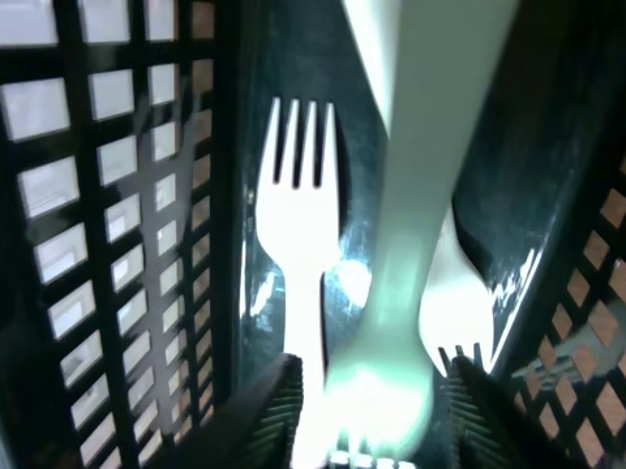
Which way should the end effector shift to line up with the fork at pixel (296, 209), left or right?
left
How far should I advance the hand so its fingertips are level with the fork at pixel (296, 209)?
about 4.5 cm
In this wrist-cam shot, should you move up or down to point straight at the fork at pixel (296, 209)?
up
